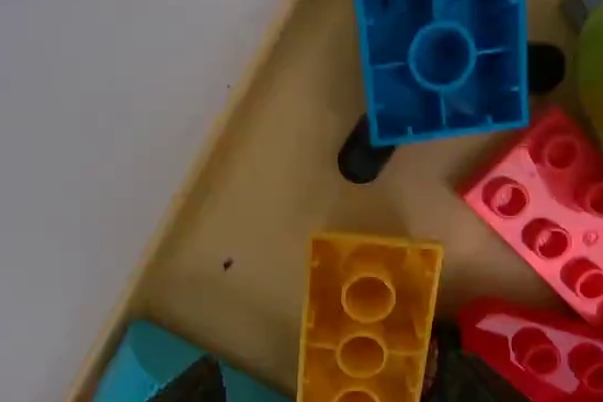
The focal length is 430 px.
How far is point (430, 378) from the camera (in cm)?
12.0
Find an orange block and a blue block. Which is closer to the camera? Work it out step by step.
Orange block: at (373, 286), depth ≈ 11.2 cm
Blue block: at (443, 30), depth ≈ 8.7 cm
Comparison: 8.7 < 11.2
Answer: blue block
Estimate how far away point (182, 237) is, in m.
0.13
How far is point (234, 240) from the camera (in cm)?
12.9
